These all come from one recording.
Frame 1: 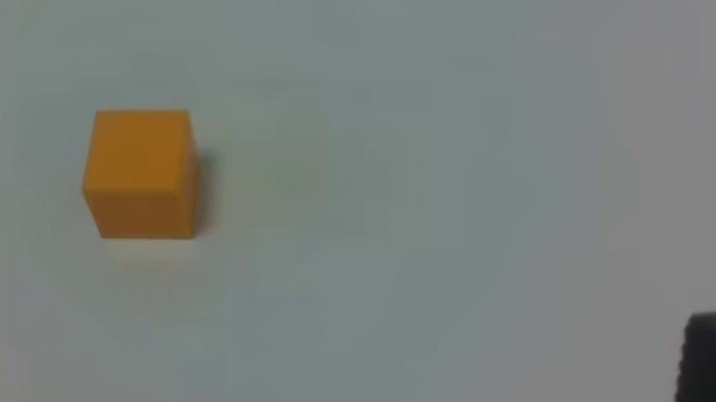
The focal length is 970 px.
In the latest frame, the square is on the left.
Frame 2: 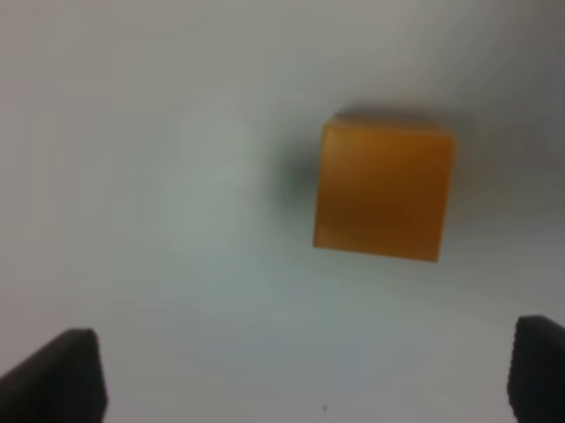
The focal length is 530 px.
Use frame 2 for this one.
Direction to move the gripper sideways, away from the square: left.
